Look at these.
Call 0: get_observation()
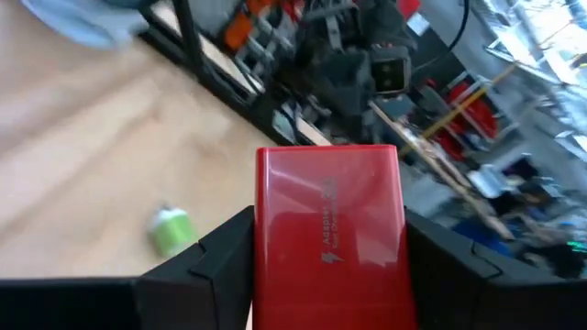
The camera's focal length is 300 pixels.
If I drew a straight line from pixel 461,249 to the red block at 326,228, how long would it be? approx. 3.4 centimeters
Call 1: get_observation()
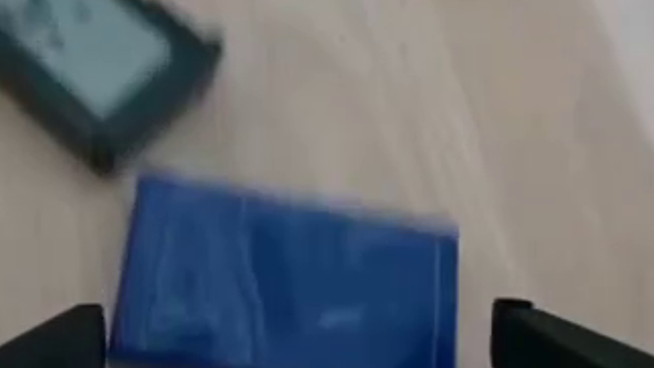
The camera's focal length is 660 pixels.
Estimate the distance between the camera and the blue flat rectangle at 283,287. approx. 11.8 centimeters
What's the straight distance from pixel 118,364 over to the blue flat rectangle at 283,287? approx. 3.4 centimeters
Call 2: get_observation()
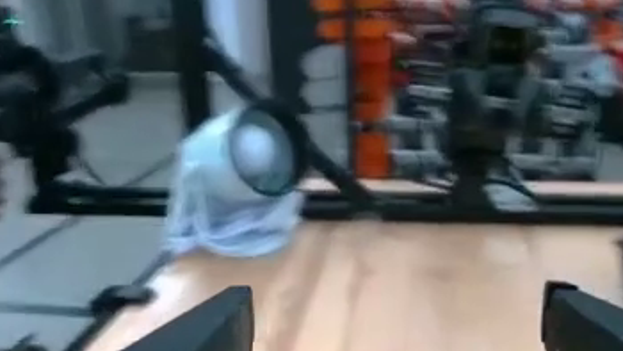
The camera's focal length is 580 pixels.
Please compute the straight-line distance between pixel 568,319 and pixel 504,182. approx. 71.8 centimeters
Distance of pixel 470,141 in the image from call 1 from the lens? approx. 16.3 centimeters
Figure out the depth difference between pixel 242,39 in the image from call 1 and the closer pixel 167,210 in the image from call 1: approx. 3.7 centimeters
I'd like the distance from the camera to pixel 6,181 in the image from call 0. approx. 23.4 centimeters
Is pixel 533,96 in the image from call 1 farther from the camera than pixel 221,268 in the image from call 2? no
